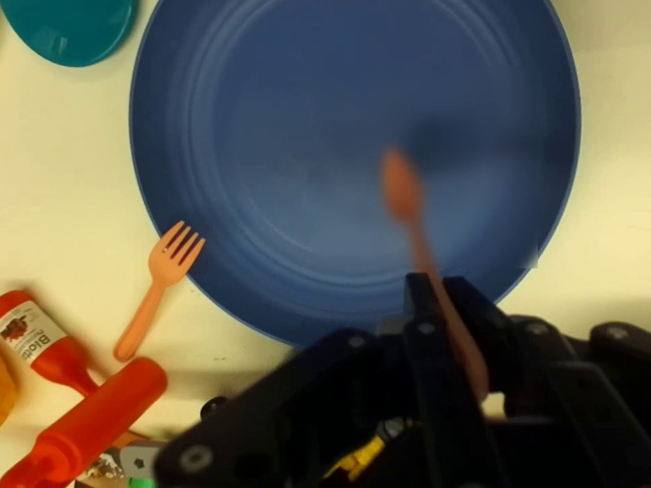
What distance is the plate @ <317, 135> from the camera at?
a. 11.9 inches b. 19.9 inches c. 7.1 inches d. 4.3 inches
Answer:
a.
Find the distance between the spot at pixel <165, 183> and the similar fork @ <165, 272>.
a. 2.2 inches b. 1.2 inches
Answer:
a.
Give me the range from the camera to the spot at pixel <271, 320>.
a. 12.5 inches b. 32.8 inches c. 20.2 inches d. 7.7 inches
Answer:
a.
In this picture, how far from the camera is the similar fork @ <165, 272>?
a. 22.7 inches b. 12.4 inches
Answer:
b.
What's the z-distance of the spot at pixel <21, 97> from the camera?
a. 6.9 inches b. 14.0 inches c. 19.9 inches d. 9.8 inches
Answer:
b.
